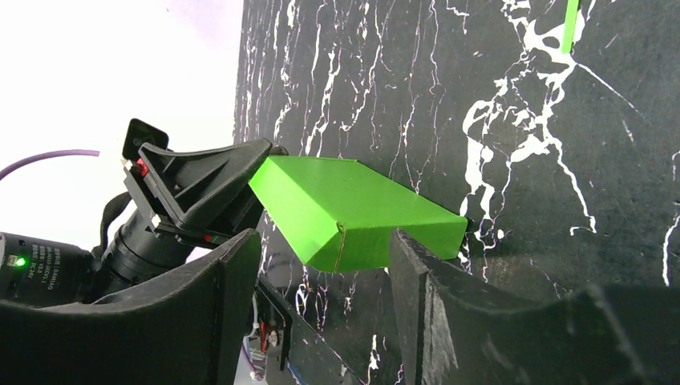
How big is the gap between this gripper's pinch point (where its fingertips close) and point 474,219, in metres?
0.093

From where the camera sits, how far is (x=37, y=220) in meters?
0.576

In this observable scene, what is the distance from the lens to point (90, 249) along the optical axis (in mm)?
616

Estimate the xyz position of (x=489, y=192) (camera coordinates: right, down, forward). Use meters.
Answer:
(0.080, -0.002, 0.186)

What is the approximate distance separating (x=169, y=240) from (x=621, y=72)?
290 millimetres

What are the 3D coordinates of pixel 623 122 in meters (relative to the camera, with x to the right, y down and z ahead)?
(0.111, -0.029, 0.135)

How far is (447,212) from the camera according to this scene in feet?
0.662

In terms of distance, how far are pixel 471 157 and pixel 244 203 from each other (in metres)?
0.169

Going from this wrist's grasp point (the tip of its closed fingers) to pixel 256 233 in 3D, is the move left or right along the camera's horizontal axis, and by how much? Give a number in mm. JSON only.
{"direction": "left", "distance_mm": 25}

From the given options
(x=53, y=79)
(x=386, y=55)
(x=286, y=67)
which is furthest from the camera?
(x=53, y=79)

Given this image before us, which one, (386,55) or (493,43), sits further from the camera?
(386,55)

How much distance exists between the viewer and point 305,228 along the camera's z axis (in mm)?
174

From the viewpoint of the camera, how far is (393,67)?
0.261 m

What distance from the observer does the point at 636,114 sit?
0.433ft

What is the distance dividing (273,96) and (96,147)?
1.167ft

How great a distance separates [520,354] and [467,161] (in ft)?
0.536

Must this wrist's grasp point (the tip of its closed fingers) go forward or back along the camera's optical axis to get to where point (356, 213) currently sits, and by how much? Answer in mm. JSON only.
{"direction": "forward", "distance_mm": 26}

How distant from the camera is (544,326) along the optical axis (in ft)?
0.138

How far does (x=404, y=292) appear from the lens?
107 mm

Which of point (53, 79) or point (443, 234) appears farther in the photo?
point (53, 79)

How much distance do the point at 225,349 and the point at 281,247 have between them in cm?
34.1

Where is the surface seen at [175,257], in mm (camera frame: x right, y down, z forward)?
(-134, 50, 279)

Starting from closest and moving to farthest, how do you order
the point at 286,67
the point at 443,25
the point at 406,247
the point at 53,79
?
the point at 406,247 → the point at 443,25 → the point at 286,67 → the point at 53,79

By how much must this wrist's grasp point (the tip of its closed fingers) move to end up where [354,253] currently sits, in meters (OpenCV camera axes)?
(0.015, 0.009, 0.016)

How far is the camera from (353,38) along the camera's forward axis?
1.020ft

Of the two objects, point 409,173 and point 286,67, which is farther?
point 286,67

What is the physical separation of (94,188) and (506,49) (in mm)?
677
